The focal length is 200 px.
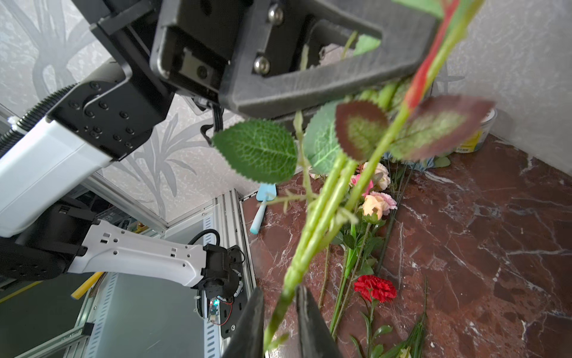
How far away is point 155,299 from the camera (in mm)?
581

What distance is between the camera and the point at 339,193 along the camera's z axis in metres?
0.08

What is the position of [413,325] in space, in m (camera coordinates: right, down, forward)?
(0.242, 0.243, 0.361)

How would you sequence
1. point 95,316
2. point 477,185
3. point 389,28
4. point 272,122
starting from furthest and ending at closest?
point 95,316
point 477,185
point 272,122
point 389,28

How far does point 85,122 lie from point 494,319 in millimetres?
597

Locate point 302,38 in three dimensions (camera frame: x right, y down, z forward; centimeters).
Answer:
(1.2, -6.9, 10.5)

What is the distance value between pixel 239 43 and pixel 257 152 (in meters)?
0.05

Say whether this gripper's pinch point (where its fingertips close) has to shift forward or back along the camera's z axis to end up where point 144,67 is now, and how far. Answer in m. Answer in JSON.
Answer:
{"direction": "forward", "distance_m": 0.066}

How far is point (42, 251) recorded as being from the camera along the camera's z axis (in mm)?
253

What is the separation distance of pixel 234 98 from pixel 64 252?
1.124 ft

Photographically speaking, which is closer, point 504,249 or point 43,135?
point 43,135

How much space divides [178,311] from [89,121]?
0.54 metres

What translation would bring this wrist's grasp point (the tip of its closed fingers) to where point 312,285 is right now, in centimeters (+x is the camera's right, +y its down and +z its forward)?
(7.5, 17.2, 36.4)

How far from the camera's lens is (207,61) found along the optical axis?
10.2 centimetres

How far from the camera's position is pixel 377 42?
77 mm

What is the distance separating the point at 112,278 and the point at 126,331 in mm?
218

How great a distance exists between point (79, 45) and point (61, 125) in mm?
400

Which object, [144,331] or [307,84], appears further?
[144,331]

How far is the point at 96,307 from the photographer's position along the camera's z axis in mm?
639

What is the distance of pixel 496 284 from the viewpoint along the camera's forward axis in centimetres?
35.5

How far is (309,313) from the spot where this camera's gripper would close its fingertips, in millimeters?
22

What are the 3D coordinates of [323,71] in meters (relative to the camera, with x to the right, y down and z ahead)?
(0.018, -0.041, 0.081)

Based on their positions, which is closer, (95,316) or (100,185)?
(100,185)

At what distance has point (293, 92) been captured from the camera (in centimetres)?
8.7

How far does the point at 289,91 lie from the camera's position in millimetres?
87

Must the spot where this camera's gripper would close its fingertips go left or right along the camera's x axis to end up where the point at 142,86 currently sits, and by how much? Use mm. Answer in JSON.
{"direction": "left", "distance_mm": 108}

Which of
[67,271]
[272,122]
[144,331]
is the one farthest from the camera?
[144,331]
